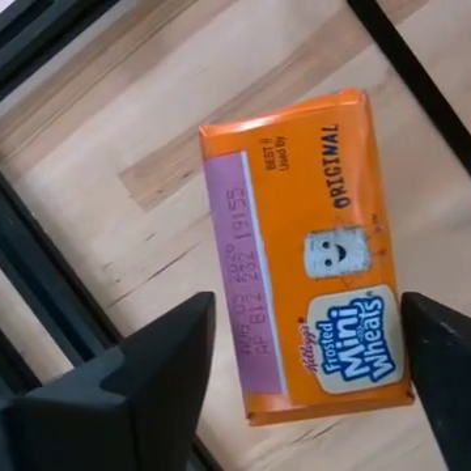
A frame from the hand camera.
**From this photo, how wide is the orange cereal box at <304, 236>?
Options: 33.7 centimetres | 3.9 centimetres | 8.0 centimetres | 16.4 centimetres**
3.9 centimetres

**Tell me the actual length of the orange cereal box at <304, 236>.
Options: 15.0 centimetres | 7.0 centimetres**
7.0 centimetres

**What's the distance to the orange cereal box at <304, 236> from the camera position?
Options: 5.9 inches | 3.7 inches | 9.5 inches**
3.7 inches

